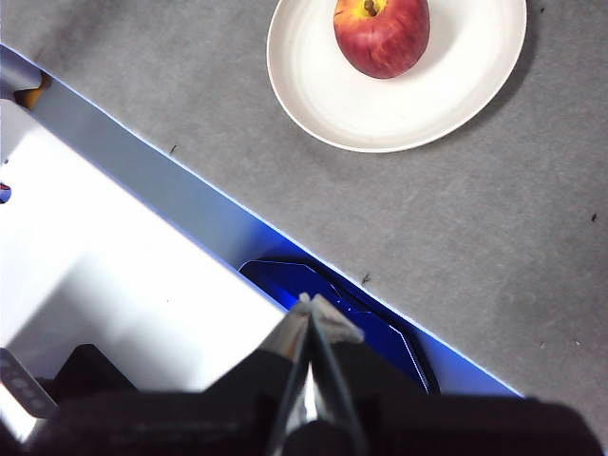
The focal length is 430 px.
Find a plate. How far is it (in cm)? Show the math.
Position in the image: (313, 77)
Edge pixels: (270, 76), (507, 76)
Size in the image = 507 - 270 = 237 px
Real size ~ 18.7 cm
Depth = focal length * real size / size in the image = 430 * 18.7 / 237 = 33.9 cm
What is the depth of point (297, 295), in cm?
96.0
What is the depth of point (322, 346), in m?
0.101
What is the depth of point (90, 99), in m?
0.444
